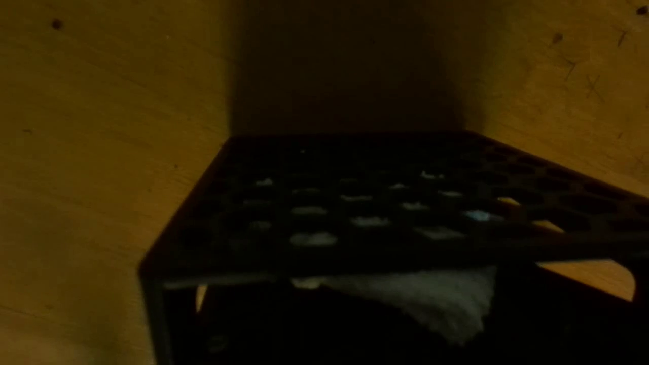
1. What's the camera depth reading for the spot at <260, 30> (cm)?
about 18.1 cm
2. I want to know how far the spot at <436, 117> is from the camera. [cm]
about 20.4 cm
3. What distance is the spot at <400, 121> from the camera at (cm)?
about 20.3 cm
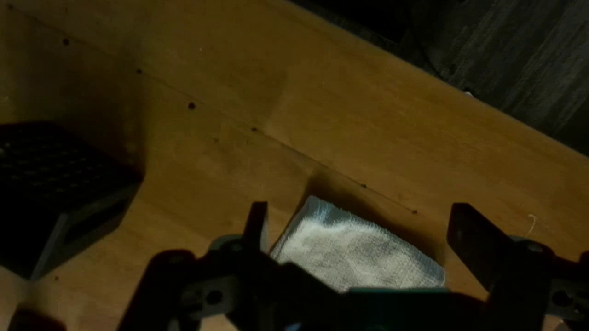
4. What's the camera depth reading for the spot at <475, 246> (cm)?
about 13.7 cm
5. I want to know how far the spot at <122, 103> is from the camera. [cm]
about 39.6 cm
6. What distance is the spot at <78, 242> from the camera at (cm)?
about 33.9 cm
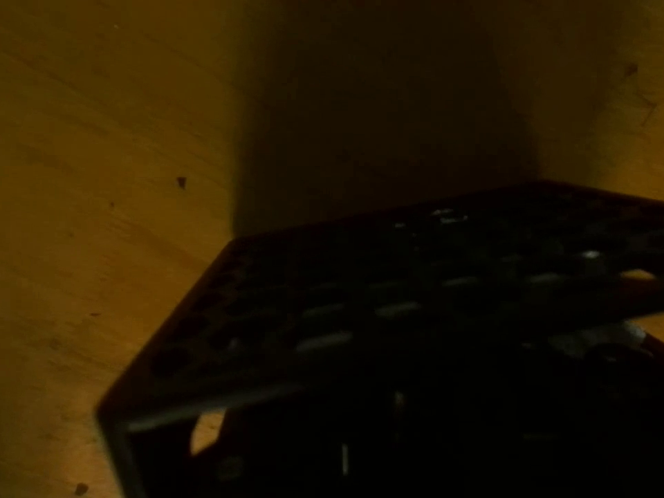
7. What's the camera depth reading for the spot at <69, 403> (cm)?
about 22.3 cm
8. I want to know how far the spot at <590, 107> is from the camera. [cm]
about 19.9 cm
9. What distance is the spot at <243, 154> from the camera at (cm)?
about 20.1 cm
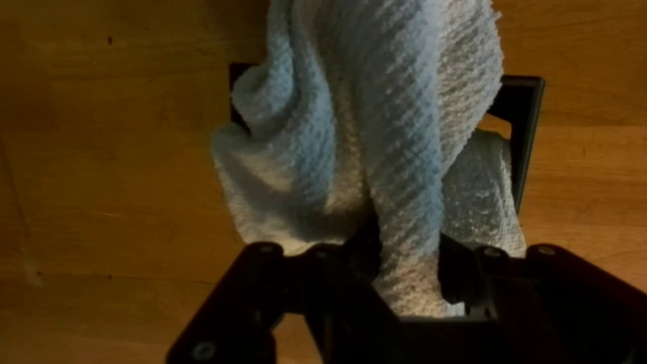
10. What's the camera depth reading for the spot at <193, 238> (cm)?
about 35.6 cm
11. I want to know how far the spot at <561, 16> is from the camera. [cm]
about 25.0 cm
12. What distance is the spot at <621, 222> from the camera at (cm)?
about 28.2 cm
